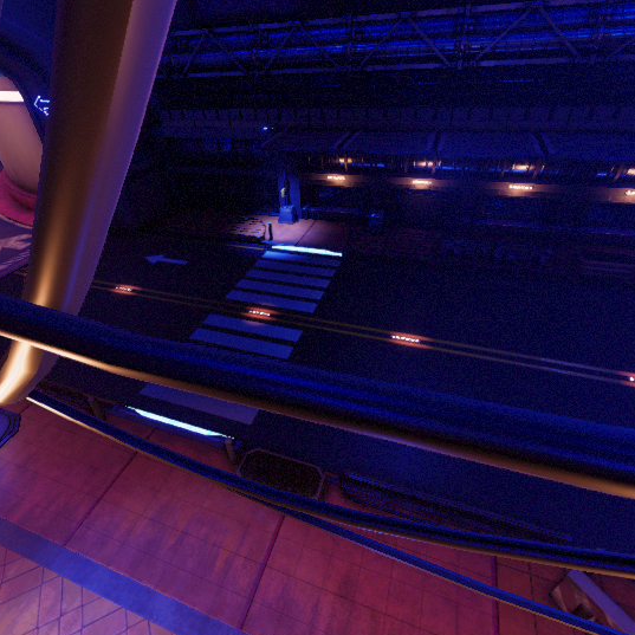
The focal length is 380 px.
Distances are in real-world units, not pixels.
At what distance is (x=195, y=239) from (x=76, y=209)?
24.3m

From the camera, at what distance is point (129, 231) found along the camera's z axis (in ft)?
81.8

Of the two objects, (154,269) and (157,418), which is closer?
(157,418)

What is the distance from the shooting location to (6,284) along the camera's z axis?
66.3 ft

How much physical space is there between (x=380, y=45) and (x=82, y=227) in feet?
66.5

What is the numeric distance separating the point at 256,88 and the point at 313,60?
446 centimetres

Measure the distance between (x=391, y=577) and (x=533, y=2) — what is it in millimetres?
20142

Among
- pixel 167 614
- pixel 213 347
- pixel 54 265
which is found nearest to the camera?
pixel 54 265

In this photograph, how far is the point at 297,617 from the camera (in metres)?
8.32

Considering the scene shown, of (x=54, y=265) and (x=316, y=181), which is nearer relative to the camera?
(x=54, y=265)

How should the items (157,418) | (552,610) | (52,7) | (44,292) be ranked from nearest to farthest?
(44,292) < (552,610) < (157,418) < (52,7)

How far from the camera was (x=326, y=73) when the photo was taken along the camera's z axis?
64.4ft

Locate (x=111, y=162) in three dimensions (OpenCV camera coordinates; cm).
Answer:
(-52, -39, 91)

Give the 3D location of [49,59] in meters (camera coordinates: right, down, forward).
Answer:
(-14.18, -13.62, 18.87)

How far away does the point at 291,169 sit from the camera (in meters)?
23.2

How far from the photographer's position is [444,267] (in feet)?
65.0

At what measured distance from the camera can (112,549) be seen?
30.9 ft

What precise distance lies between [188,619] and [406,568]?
4.91m

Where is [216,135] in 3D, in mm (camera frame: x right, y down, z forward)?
(-6408, -11595, 23336)

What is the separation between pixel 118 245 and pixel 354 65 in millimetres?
17434

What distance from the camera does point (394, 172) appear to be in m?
22.4

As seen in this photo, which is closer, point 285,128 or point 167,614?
point 167,614

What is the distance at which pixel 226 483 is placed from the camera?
7.05ft
